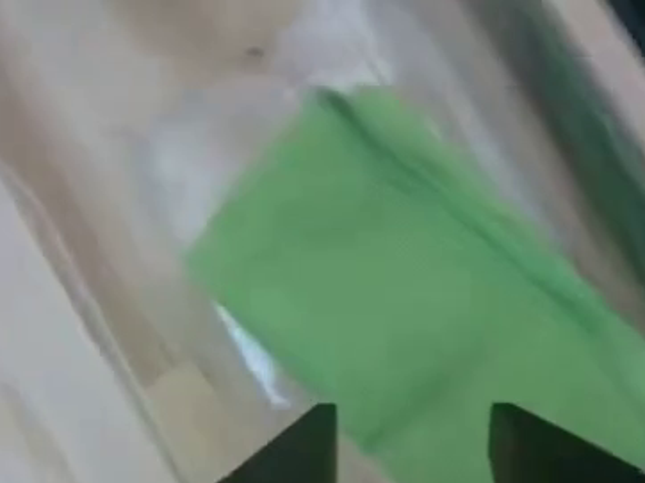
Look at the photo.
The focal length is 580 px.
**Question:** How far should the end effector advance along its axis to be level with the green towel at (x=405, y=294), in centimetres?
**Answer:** 14.3cm

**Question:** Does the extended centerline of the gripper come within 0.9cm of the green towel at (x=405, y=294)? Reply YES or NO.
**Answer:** NO

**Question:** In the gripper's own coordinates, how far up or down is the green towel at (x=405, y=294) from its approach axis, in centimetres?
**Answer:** 2.1cm down

